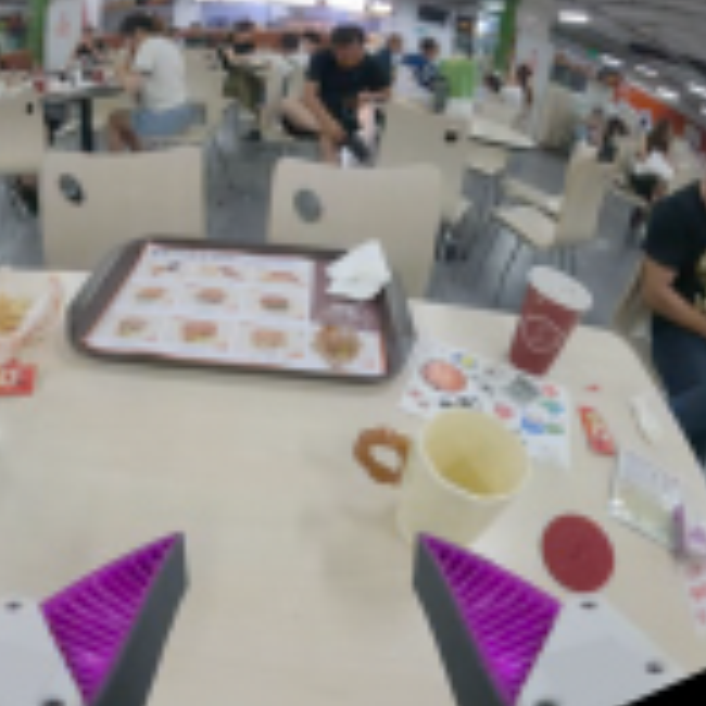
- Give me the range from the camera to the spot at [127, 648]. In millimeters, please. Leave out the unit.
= 76
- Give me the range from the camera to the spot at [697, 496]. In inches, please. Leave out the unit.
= 18.6
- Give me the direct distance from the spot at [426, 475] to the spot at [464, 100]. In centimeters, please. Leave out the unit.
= 248.6
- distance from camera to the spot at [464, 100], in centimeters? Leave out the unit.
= 226.3
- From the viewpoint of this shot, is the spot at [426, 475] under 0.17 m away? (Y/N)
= N.
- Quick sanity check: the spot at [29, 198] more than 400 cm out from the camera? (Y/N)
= N.
